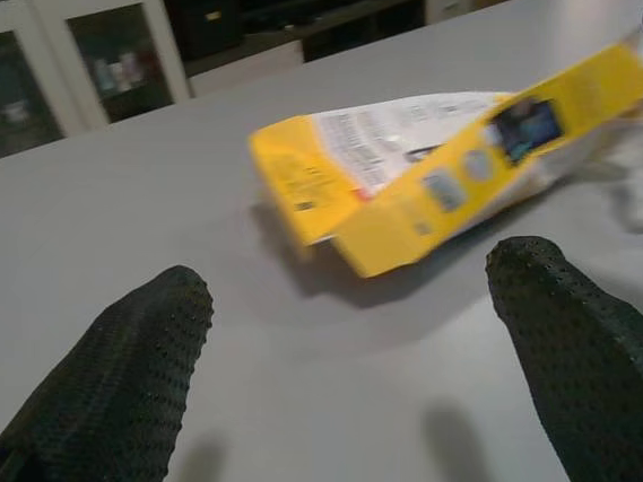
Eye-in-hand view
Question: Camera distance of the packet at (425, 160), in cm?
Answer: Roughly 19.7 centimetres.

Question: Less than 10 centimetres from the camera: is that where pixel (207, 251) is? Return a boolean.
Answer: False

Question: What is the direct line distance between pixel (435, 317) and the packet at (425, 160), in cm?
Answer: Roughly 6.6 centimetres.

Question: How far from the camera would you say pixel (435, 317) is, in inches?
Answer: Roughly 7.2 inches.

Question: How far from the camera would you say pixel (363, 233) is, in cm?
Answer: Roughly 18.5 centimetres.

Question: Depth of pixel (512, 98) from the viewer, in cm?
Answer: Roughly 21.3 centimetres.

